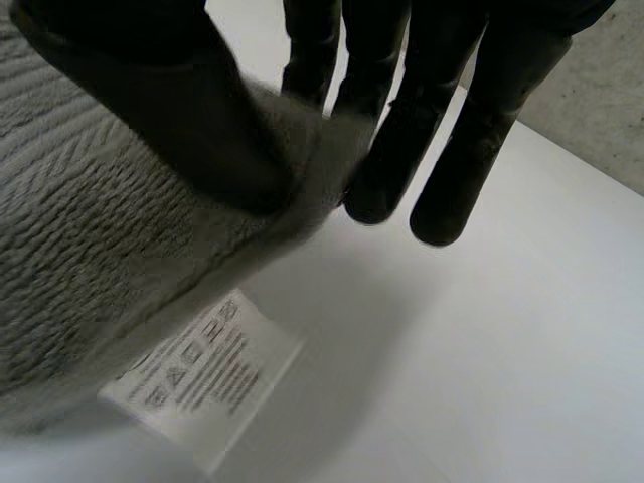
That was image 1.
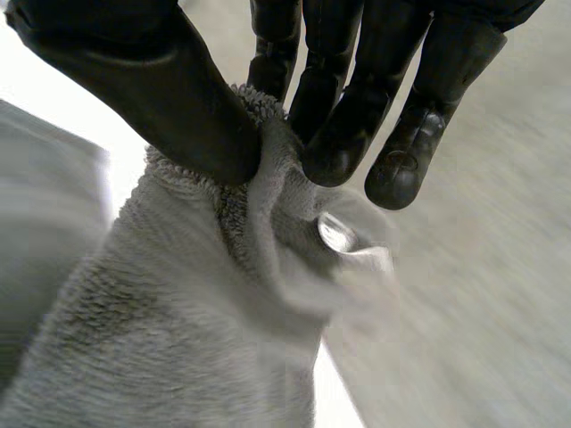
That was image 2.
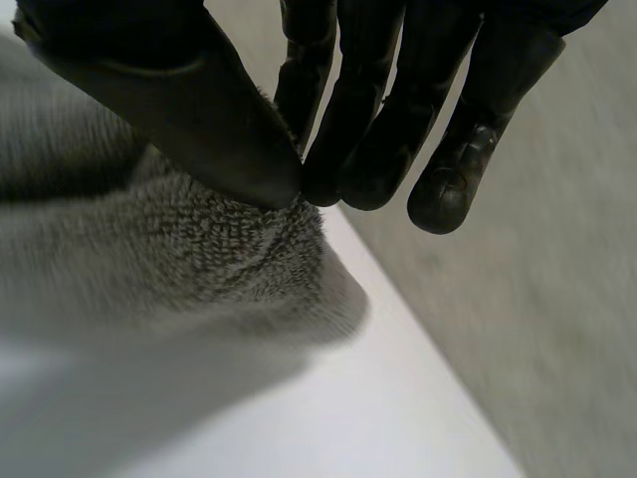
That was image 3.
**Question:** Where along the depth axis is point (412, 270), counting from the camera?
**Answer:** approximately 0.595 m

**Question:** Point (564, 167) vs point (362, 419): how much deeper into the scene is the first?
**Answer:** approximately 0.079 m

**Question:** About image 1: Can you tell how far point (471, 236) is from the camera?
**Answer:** approximately 0.382 m

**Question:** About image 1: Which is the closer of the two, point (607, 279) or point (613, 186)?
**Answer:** point (607, 279)

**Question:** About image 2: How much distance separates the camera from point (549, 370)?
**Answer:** approximately 0.452 m

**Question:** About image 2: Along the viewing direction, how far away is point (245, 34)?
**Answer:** approximately 0.705 m

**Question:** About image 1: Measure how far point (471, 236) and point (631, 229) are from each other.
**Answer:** approximately 0.223 m

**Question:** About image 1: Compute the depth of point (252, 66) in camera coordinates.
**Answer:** approximately 0.477 m

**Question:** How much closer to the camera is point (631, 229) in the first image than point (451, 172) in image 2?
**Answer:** 0.070 m

